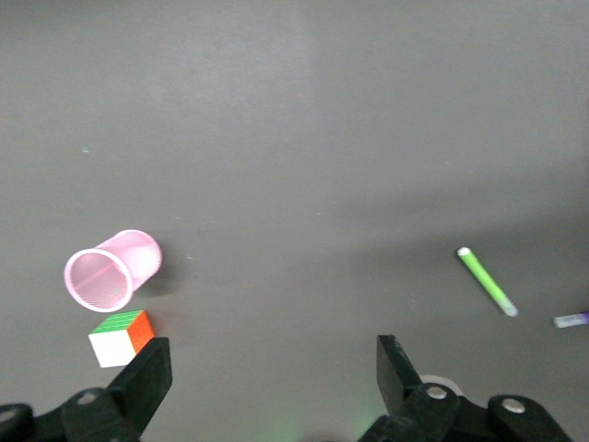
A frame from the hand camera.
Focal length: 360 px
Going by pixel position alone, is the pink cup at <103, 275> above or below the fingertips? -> In the image, the pink cup at <103, 275> is above the fingertips.
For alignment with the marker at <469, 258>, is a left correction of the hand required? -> No
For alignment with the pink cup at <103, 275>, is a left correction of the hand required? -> Yes
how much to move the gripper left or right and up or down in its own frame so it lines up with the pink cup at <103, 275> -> Move 27.2 cm left and 4.2 cm down.
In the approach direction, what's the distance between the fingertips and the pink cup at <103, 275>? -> Looks like 34.8 cm.
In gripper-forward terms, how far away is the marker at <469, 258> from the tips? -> 33.9 cm or so.
